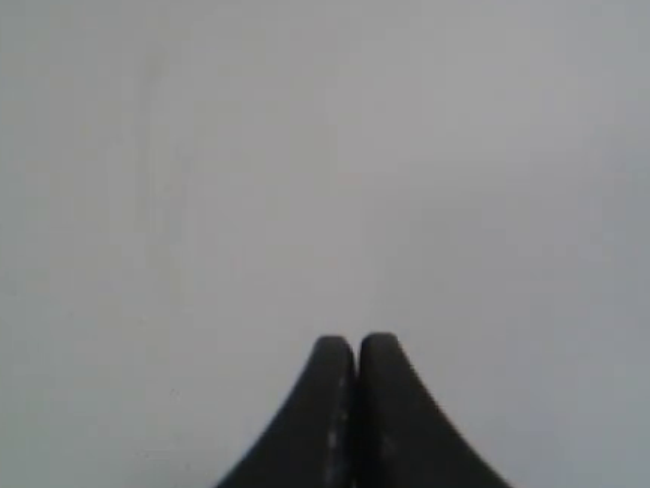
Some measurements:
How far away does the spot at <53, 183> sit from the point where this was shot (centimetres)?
37.3

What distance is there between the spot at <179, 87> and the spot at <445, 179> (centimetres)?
14.2

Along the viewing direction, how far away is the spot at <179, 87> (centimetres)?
37.4

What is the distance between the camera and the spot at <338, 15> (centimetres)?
37.3

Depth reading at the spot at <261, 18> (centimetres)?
37.5

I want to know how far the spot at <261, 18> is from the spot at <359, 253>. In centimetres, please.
13.1

